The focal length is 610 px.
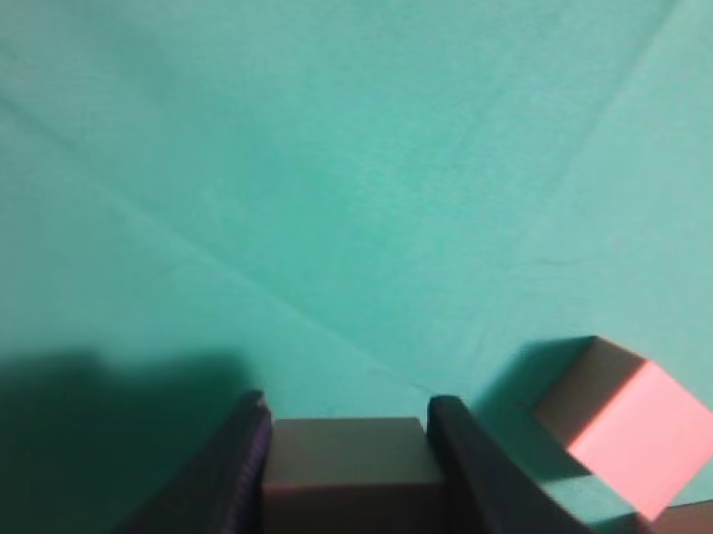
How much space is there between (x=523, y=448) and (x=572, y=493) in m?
0.02

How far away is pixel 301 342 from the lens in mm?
181

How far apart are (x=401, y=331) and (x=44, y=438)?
0.360 ft

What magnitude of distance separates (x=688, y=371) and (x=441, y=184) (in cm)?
9.2

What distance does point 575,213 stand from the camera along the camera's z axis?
0.18m

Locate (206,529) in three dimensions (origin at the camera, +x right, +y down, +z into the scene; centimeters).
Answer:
(-1.8, 3.2, 7.5)

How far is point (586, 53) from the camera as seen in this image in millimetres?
175

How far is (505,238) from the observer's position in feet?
0.59

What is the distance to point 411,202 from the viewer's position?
17.8cm

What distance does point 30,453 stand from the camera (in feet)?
0.60

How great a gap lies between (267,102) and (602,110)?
0.10 meters

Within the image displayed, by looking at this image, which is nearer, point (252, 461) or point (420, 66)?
point (252, 461)

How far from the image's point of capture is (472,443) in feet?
0.32

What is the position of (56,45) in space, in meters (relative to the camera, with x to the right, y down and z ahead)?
(-0.085, -0.063, 0.174)

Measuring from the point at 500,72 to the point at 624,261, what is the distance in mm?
66

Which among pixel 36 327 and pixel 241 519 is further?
pixel 36 327

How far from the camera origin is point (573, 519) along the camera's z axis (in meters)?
0.08

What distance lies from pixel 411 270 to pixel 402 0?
0.08 m

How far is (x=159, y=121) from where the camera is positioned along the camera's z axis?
17.6 cm

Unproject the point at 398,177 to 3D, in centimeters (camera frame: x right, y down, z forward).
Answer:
(1.2, -2.6, 17.8)

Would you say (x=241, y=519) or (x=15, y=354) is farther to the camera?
(x=15, y=354)
